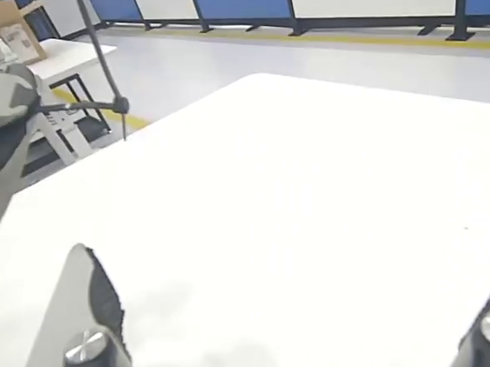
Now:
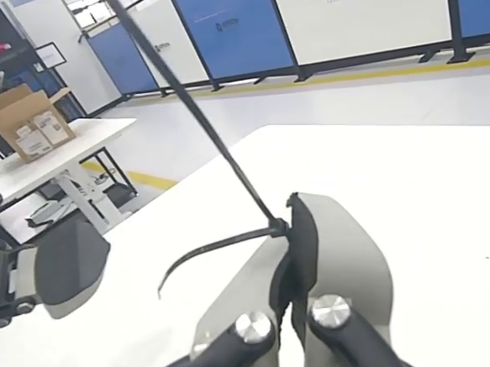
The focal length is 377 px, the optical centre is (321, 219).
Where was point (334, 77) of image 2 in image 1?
[331, 37]
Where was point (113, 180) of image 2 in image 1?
[85, 113]
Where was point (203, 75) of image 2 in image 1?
[193, 12]
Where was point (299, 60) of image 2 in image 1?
[297, 12]
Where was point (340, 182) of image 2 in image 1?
[329, 139]
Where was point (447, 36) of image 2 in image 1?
[450, 11]
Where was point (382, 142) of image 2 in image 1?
[376, 105]
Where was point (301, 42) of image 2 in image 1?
out of view
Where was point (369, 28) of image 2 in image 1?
out of view
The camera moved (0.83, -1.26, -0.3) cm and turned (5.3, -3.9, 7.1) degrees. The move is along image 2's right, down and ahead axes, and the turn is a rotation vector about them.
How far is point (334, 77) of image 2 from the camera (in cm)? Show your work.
Same point in image 1: (331, 37)
Lens distortion: small
Corrected for the turn = (331, 37) rotated by (-5.3, 3.9, -7.1) degrees = (336, 76)
Disparity in x = 336 - 334 = 2 px, too small to triangulate
Depth ~ 297.7 cm
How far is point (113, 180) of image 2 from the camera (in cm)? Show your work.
Same point in image 1: (85, 113)
Lens distortion: small
Corrected for the turn = (85, 113) rotated by (-5.3, 3.9, -7.1) degrees = (115, 180)
Disparity in x = 115 - 113 = 2 px, too small to triangulate
Depth ~ 252.4 cm
